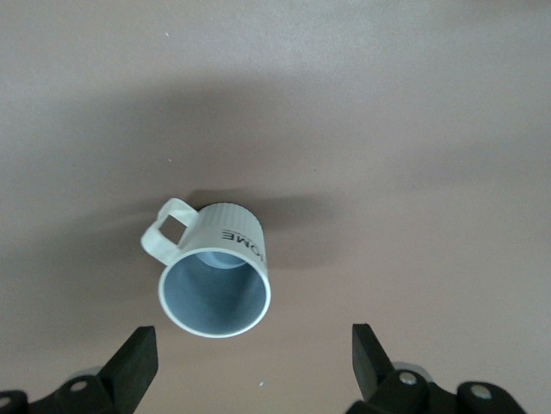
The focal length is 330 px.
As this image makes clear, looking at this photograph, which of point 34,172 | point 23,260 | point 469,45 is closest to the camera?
point 469,45

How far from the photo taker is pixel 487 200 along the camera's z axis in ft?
1.108

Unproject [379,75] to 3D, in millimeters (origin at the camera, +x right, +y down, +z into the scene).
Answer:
(88, -115, 286)

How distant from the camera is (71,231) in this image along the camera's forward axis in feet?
1.079

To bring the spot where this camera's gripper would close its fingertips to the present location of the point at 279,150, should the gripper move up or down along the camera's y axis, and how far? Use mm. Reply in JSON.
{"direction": "up", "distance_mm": 113}

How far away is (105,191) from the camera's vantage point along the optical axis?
315mm

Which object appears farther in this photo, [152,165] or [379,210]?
[379,210]

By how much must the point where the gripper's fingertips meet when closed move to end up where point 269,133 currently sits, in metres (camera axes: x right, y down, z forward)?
(0.003, -0.127, 0.138)

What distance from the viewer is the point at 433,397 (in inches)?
3.93

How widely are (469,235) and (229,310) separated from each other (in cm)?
26.1

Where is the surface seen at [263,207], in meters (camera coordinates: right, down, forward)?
(-0.014, -0.001, 0.330)

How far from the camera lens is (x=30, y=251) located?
0.335 metres

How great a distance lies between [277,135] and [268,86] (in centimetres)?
4.3

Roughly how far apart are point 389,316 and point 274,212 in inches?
7.50

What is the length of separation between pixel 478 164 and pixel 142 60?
1.052ft

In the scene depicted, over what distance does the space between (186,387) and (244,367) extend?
0.081 m

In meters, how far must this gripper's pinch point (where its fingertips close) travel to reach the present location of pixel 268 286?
0.093

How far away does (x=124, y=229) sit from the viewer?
1.088ft

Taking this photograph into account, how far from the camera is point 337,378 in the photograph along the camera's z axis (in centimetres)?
42.4

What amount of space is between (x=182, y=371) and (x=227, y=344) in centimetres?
7.0

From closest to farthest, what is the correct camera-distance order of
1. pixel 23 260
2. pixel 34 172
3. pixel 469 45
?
pixel 469 45 → pixel 34 172 → pixel 23 260

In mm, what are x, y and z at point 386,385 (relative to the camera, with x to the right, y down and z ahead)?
(34, 55, 102)

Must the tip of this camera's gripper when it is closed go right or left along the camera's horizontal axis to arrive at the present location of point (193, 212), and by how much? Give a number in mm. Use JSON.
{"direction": "left", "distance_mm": 70}

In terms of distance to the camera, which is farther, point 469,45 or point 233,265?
point 233,265

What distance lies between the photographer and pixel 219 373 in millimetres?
412

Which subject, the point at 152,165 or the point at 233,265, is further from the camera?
the point at 233,265

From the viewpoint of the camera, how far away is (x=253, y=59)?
0.907 ft
